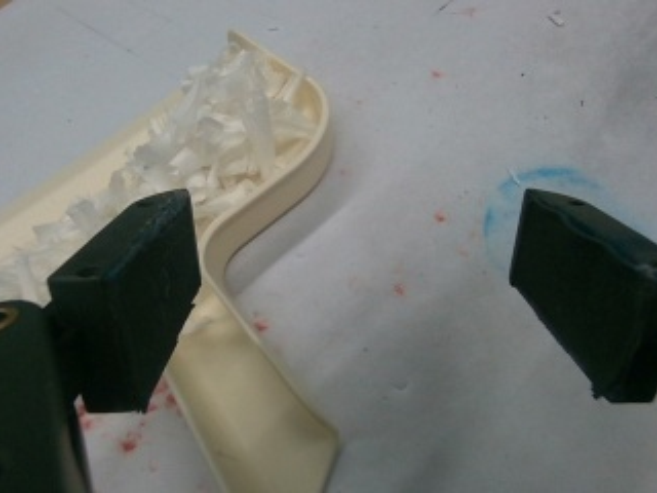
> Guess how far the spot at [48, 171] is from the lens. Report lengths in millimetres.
That's 208 millimeters.
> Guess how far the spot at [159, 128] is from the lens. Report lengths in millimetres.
That's 200 millimeters.
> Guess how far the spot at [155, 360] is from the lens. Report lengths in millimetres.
That's 85 millimeters.
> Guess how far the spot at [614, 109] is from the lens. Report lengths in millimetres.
That's 155 millimeters.
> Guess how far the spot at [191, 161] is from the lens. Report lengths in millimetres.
That's 152 millimeters.
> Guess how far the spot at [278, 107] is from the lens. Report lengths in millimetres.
That's 159 millimeters.
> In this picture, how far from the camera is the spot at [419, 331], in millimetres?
I'd estimate 129 millimeters.
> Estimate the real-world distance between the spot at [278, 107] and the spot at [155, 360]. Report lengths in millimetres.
Best guess: 104 millimeters.
